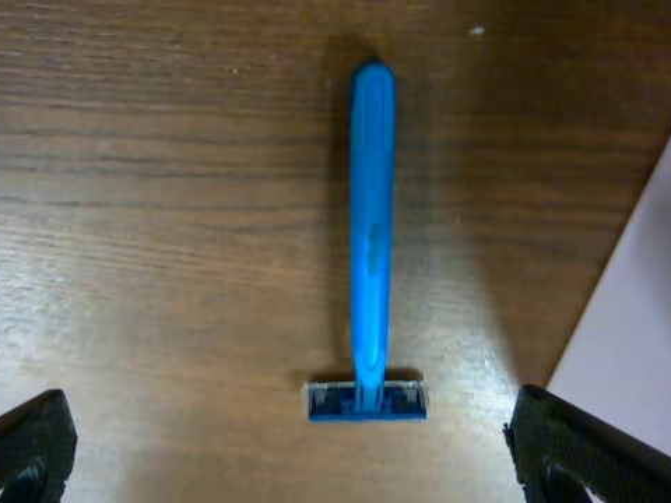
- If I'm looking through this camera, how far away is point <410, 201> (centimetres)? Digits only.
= 13.1
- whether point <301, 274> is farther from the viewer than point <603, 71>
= yes
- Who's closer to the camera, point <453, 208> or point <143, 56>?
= point <143, 56>
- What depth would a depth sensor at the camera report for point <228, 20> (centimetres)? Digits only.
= 10.7
